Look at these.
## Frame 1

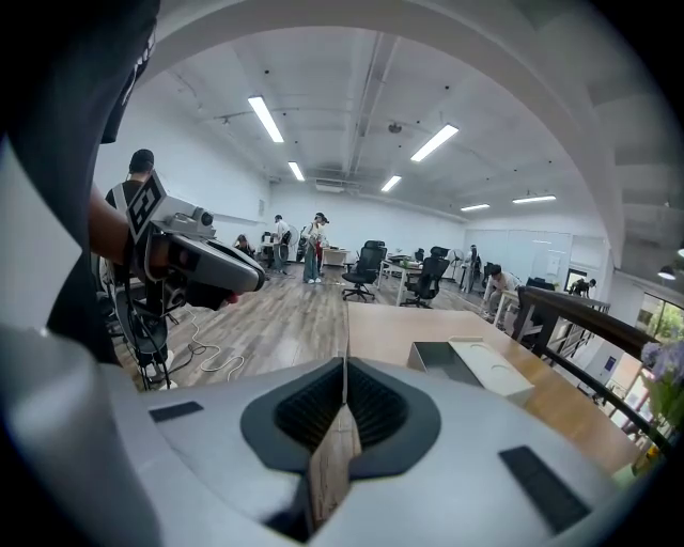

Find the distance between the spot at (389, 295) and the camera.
3.49m
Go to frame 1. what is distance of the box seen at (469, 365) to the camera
0.31m
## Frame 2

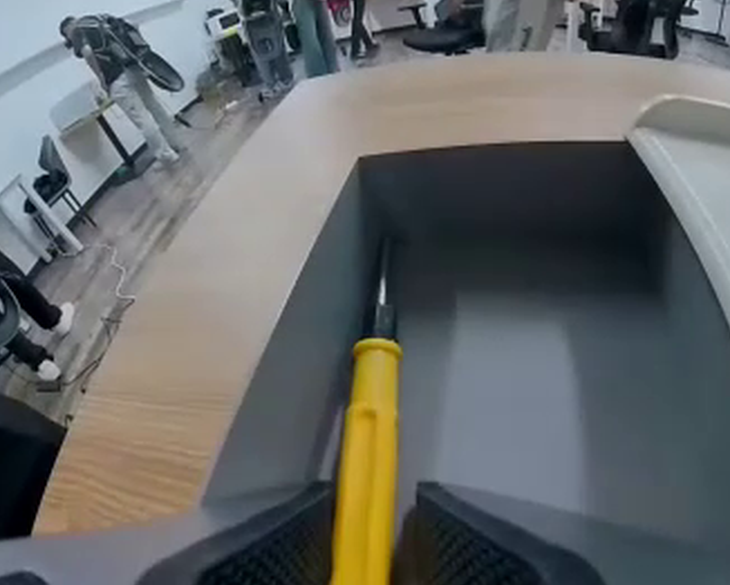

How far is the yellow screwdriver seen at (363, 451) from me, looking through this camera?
0.11m
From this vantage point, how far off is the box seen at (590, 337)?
0.12m
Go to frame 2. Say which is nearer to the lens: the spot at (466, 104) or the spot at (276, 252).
the spot at (276, 252)
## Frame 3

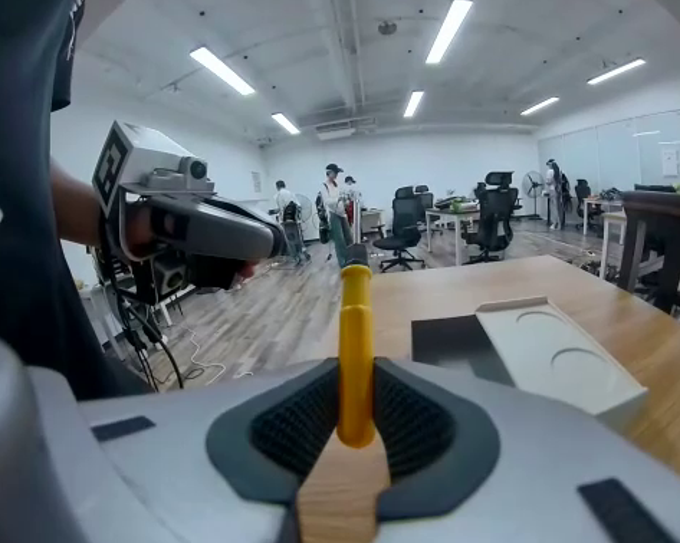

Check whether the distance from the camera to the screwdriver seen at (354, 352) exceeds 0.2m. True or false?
false
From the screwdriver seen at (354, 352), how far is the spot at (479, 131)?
6.60m
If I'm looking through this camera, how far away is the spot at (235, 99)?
3.05m
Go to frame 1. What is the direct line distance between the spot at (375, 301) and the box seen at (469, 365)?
2.76m
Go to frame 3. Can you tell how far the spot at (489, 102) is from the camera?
3.83m
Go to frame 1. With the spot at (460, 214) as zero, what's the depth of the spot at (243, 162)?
-1.99m
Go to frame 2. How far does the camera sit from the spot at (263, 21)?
2.91m
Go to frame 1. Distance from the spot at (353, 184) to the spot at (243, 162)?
3.36m
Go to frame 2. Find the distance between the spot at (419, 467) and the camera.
0.11m
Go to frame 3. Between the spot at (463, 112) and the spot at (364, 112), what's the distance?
2.56m
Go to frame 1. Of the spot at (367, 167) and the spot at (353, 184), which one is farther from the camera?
the spot at (353, 184)
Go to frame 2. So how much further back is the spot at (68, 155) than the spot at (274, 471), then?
2.26m
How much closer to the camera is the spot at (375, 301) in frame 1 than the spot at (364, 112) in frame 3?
1.31m
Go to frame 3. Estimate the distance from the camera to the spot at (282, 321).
2.14m
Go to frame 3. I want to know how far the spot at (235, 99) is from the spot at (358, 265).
4.66m
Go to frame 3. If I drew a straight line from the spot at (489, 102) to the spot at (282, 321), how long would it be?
6.66m
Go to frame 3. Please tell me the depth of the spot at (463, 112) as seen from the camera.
4.12m
